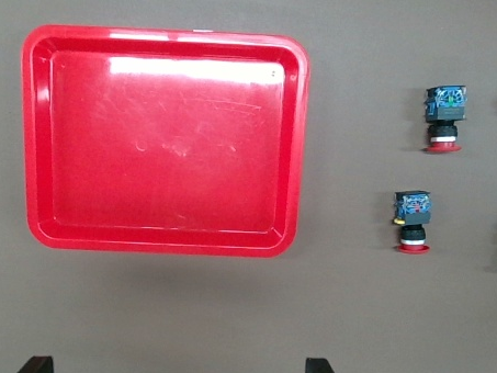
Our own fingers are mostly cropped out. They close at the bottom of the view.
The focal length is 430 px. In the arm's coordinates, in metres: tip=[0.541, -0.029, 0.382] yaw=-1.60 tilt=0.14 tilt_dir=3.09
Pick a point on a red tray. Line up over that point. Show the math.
Red tray: at (165, 135)
Spot straight below the gripper: (200, 188)
Error right in the picture ≈ -0.042 m
Error up in the picture ≈ 0.067 m
Picture right, in the arm's axes = (cos(yaw), sin(yaw)) = (cos(-1.60), sin(-1.60)) = (-0.029, -1.000)
Picture up, in the arm's axes = (-sin(yaw), cos(yaw)) = (1.000, -0.029)
Move = error right * picture right + error up * picture up = -0.042 * (-0.029, -1.000) + 0.067 * (1.000, -0.029) = (0.068, 0.040) m
Goal = tip + move = (0.541, -0.029) + (0.068, 0.040) = (0.609, 0.011) m
Length of the move = sqrt(0.068^2 + 0.040^2) = 0.079 m
Lined up before moving (within 0.02 m)? 0.079 >= 0.02, so no
